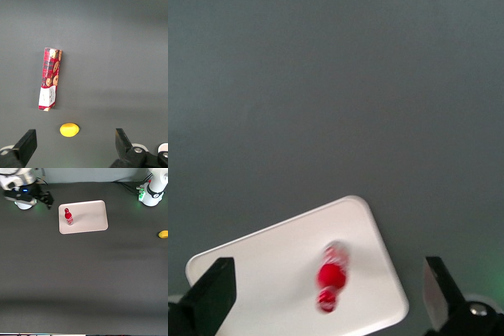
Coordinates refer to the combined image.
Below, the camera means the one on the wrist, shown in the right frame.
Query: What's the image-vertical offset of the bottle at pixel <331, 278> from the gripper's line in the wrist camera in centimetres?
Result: down by 19.6 cm
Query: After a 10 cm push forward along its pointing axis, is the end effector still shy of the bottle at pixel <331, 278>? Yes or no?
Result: yes
